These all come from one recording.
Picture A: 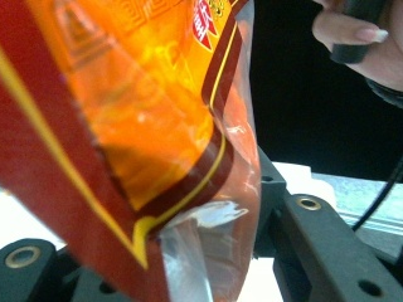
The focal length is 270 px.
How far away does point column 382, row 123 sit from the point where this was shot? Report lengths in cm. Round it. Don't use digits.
One hundred twelve centimetres.
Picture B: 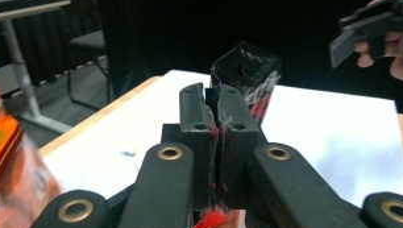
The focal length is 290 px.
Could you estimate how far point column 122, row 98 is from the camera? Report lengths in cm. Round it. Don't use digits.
Sixty-six centimetres.
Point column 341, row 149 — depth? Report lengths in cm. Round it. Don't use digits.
Forty-six centimetres.
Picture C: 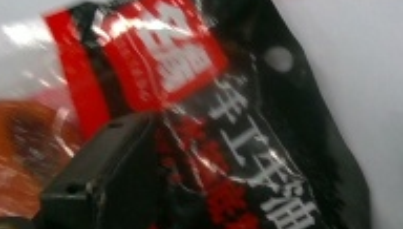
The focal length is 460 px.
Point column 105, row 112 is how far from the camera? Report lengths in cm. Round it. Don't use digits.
Thirteen centimetres.
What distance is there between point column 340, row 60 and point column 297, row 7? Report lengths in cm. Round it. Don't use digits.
Three centimetres.
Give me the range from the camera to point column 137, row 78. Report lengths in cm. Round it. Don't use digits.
Fourteen centimetres.
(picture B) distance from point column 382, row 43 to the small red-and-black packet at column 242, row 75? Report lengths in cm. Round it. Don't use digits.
Twenty-eight centimetres.
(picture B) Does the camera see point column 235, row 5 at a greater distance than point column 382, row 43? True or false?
True.
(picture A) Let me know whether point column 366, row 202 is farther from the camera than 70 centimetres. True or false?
True.
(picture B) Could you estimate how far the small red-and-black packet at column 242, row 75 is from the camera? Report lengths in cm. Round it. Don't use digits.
Fourteen centimetres.
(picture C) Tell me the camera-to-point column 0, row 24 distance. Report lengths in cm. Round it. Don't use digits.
Eighteen centimetres.
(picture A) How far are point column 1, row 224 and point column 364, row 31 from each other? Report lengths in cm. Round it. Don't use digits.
Fifty-one centimetres.
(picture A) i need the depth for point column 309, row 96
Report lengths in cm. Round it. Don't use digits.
One hundred five centimetres.
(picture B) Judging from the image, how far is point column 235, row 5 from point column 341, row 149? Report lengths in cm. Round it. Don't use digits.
Eighty-nine centimetres.
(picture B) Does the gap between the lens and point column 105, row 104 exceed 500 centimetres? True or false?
False.
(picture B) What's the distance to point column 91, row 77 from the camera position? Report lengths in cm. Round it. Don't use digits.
Two hundred thirty-nine centimetres.
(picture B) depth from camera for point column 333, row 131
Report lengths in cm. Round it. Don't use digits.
Fifty centimetres.
